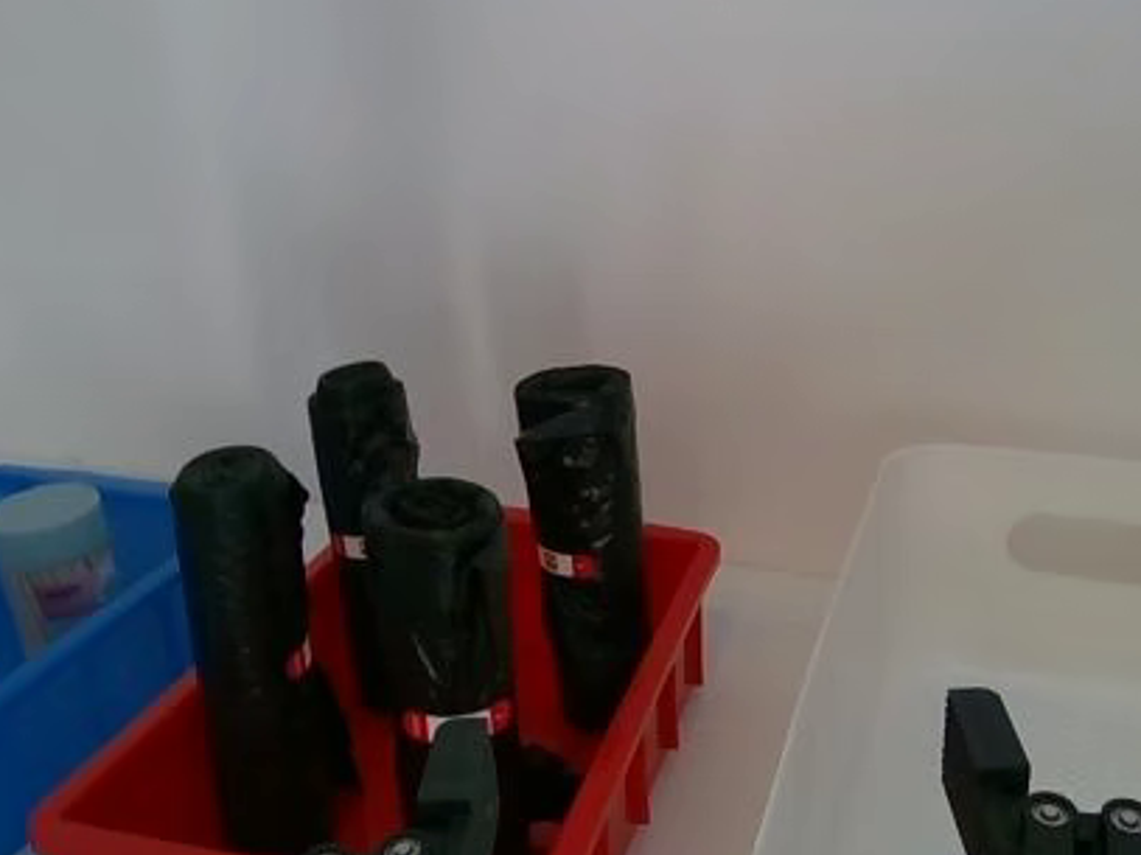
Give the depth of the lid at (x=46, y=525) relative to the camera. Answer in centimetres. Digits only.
50
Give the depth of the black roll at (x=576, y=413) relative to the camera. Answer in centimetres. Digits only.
43
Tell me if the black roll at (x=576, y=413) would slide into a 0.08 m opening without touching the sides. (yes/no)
yes
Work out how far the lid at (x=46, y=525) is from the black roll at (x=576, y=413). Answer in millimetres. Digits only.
269
